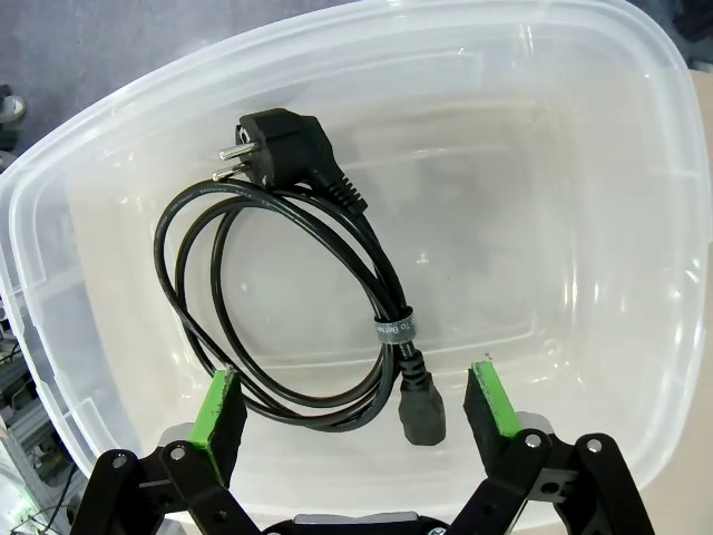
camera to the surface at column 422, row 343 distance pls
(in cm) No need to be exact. 25 centimetres
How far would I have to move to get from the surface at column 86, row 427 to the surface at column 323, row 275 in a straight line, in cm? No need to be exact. 18 centimetres
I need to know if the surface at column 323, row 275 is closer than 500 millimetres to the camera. yes
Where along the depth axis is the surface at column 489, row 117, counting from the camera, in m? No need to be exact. 0.20 metres
